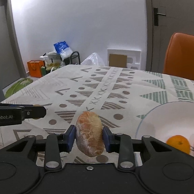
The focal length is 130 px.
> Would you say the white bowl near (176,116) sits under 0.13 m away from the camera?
no
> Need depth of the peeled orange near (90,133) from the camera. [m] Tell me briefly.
0.12 m.
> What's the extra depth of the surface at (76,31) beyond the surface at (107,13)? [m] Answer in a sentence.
The gap is 0.31 m.
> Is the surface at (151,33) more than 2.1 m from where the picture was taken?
no
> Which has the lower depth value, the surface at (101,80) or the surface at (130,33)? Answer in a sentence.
It's the surface at (101,80).
